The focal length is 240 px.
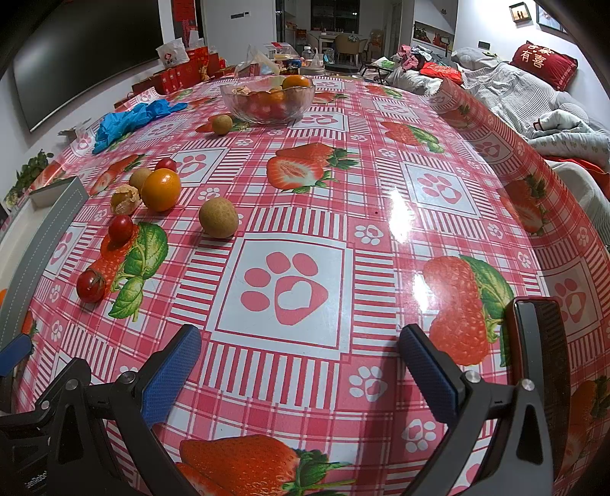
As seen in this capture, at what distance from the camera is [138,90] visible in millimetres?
1212

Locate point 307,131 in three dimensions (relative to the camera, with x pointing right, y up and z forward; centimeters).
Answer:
(1.0, 15.1, 24.4)

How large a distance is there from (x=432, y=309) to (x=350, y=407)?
0.072 metres

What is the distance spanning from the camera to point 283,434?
8.4 cm

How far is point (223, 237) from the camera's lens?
144 millimetres

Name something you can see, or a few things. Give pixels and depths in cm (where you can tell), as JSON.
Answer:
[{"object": "small brown round fruit", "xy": [218, 216], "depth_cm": 13.6}, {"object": "glass bowl", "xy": [267, 100]}]

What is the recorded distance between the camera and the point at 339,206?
0.166 metres

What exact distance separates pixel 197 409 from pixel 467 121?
1.672ft

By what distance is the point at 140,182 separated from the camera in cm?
17.0

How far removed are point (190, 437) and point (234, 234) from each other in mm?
126

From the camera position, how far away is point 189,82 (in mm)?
1608

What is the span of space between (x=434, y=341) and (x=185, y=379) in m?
0.128

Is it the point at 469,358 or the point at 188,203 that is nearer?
the point at 469,358

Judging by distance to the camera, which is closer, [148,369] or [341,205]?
[148,369]

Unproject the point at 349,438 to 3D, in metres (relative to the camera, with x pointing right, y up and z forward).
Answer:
(0.023, -0.081, 0.082)

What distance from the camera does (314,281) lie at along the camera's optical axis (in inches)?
5.14

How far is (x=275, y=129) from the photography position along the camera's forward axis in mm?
251

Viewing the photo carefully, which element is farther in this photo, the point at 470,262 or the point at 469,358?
the point at 470,262
